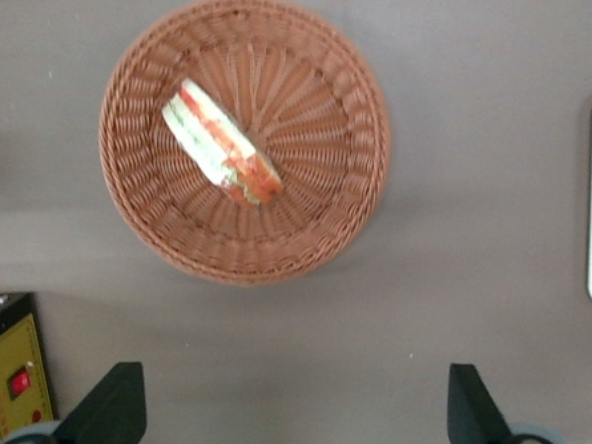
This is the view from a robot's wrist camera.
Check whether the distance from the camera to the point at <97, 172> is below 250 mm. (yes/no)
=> no
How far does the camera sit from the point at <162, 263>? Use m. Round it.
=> 0.62 m
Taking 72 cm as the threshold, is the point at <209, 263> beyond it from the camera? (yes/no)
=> no
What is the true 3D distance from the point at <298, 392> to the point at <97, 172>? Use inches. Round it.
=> 14 in
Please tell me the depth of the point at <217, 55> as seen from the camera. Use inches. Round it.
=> 22 in
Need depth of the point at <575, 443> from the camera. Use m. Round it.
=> 0.65 m
